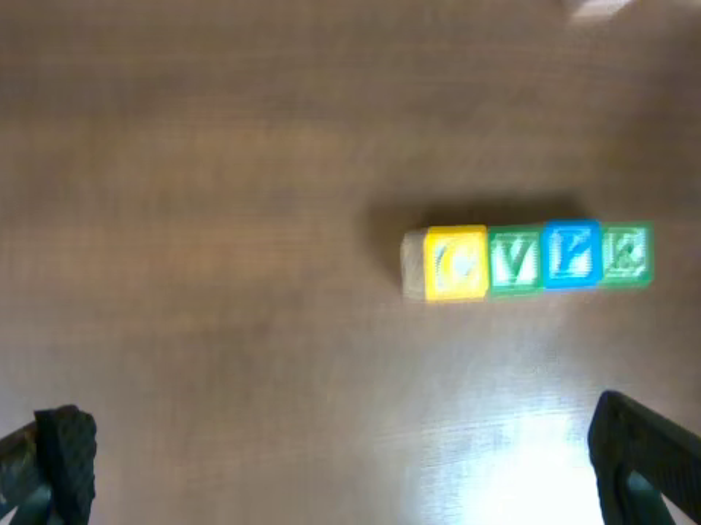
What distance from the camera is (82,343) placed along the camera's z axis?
0.207 metres

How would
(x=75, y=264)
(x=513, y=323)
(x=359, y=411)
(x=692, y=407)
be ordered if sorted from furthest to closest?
(x=692, y=407), (x=513, y=323), (x=359, y=411), (x=75, y=264)

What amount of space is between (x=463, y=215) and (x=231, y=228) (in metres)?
0.120

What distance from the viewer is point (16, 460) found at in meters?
0.071

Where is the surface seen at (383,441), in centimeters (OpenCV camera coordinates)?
(1.6, 9.1, 24.1)

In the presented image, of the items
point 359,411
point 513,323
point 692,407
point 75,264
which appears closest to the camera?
point 75,264

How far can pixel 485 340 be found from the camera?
255mm

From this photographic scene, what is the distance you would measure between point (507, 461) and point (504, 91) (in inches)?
7.88

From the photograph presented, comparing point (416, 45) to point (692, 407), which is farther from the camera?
point (692, 407)

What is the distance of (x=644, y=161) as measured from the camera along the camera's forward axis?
28.1 cm

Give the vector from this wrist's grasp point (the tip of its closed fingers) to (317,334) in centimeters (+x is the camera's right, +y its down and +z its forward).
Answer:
(-1.1, 0.2, 13.8)

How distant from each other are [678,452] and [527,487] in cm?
21.4

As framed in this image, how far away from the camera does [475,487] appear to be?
252mm

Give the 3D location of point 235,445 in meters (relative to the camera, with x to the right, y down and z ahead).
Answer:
(-0.055, 0.087, 0.223)

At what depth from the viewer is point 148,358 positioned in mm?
214

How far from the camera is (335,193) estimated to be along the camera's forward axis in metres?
0.237

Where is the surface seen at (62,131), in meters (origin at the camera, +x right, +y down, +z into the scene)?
(-0.132, -0.060, 0.209)

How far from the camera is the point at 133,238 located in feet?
0.702

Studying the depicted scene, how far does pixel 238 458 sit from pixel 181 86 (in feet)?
0.590

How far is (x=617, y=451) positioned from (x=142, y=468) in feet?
0.659

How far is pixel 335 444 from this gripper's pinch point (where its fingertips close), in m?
0.150

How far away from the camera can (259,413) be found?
0.740 ft

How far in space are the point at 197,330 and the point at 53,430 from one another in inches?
5.56

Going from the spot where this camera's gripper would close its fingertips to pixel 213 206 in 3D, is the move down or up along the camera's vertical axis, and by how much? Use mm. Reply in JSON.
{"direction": "up", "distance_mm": 61}

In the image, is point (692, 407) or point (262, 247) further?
point (692, 407)

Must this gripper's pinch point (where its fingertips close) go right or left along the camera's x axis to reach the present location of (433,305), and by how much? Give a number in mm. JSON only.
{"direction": "right", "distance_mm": 48}

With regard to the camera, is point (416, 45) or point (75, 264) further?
point (416, 45)
